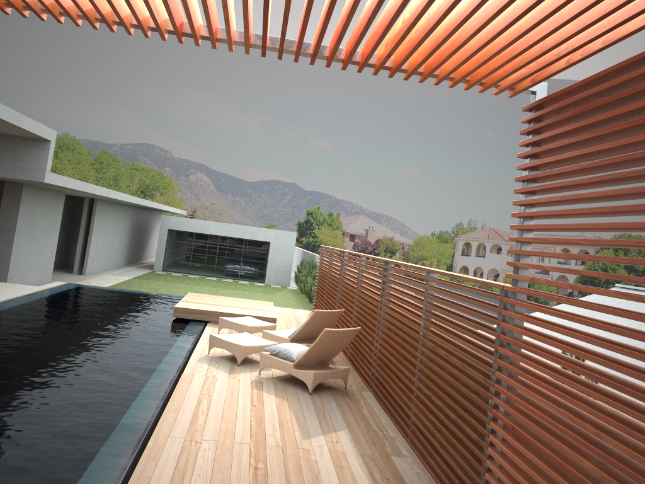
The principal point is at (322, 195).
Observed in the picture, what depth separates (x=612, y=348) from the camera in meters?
2.70

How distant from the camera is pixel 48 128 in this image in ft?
39.1

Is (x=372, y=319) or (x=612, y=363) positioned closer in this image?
(x=612, y=363)

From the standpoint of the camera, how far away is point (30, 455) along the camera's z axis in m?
4.21

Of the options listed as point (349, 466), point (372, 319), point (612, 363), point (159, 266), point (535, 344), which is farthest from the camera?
point (159, 266)

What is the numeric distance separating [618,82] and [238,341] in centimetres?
643

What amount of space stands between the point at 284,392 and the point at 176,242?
22.2m

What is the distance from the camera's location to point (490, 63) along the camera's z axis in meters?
3.53

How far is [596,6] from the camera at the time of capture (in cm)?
263

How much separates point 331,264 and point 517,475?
29.7 ft

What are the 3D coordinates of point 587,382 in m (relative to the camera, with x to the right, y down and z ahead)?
(1.44, 1.02, 3.03)

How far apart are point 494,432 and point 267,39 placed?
3100 millimetres

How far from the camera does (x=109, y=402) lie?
5.62 m

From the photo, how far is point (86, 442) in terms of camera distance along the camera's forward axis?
180 inches

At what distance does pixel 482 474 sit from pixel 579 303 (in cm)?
161

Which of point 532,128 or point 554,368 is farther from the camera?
point 532,128

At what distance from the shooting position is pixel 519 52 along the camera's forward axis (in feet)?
10.3

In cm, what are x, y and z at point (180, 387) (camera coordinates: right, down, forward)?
(-163, 221, 639)

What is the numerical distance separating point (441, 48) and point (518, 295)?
1.74 m

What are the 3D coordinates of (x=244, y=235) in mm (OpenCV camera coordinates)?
(-3962, 2026, 28119)

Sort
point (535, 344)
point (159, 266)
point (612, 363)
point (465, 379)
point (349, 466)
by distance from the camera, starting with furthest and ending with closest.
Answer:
point (159, 266) > point (349, 466) > point (465, 379) > point (535, 344) > point (612, 363)

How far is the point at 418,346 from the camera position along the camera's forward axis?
560 cm
